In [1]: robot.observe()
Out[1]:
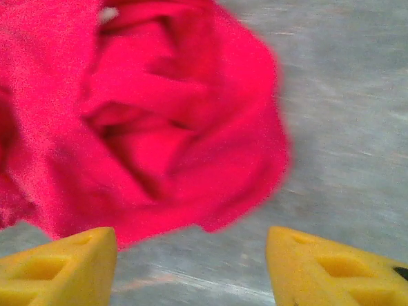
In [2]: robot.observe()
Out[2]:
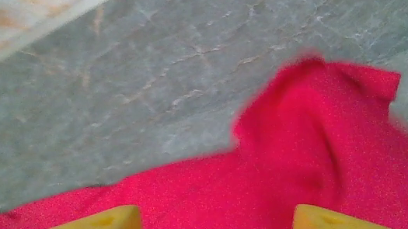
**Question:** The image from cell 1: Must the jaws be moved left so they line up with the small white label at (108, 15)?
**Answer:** yes

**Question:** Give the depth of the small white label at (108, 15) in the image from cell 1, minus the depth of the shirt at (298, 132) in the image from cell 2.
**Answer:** -53 mm

